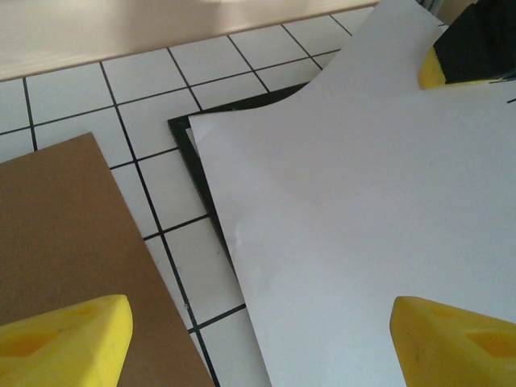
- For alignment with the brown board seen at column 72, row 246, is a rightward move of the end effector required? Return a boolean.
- false
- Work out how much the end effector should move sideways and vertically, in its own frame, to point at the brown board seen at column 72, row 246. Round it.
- 0.18 m to the left, 0.11 m down
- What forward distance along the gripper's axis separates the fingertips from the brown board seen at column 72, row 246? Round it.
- about 0.18 m
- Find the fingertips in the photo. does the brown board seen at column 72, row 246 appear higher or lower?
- higher
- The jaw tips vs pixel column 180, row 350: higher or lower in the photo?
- higher
